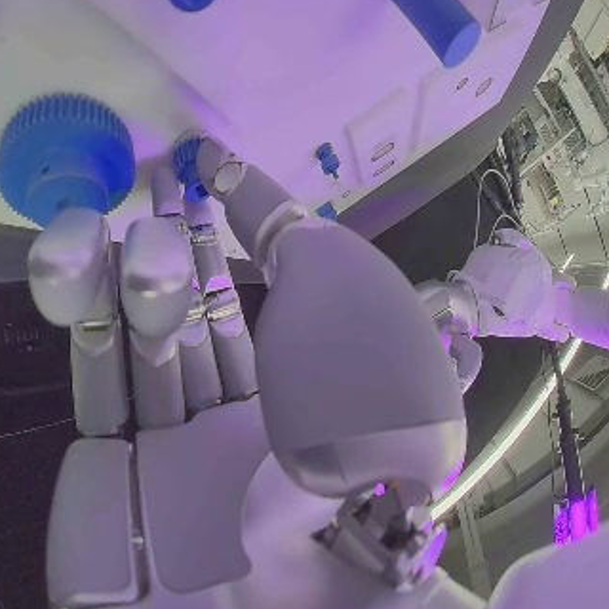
- Find the depth of the blue gear near (65, 155).
- around 0.058 metres
- Point to a short blue cylinder, then give the depth in m.
- (429, 2), 0.052 metres
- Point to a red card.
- can't see any red card
- Looking at this photo, what's the depth of point (56, 337)?
- around 0.448 metres
